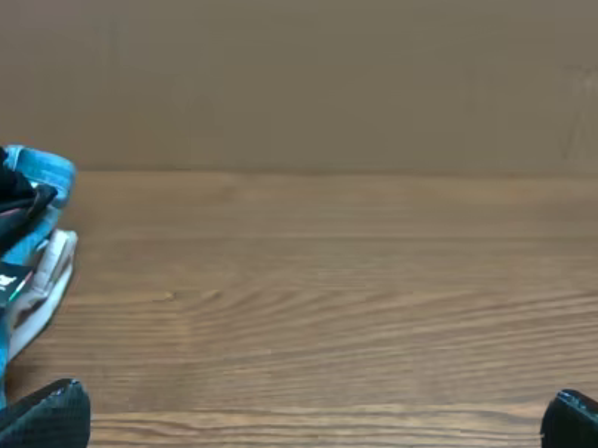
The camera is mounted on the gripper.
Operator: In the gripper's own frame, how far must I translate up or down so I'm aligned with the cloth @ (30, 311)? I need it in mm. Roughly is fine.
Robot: 126 mm down
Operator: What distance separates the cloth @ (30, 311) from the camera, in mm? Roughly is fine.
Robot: about 343 mm
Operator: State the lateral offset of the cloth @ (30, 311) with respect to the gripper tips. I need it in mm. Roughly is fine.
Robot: 207 mm left
